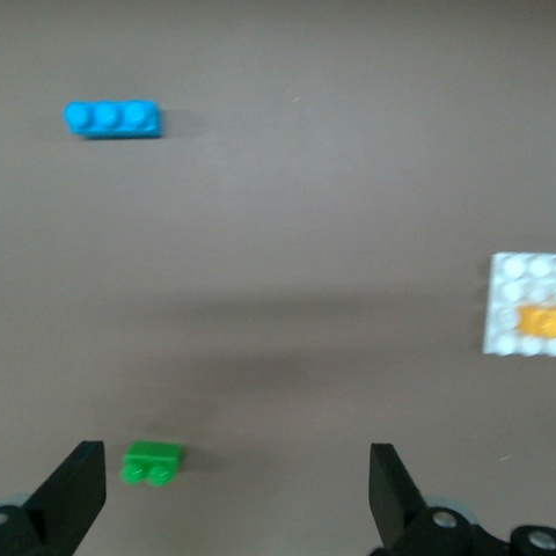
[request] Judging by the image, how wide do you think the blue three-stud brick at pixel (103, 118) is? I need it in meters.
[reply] 0.038m or so.
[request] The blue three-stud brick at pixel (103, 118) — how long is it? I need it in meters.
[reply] Roughly 0.102m at its longest.
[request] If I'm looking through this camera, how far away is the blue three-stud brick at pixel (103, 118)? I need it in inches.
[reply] About 19.3in from the camera.
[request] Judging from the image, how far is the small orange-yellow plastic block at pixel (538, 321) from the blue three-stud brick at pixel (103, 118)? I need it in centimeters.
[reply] Somewhere around 55.1cm.
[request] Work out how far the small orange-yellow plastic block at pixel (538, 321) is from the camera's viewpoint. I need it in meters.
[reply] I'd estimate 0.529m.
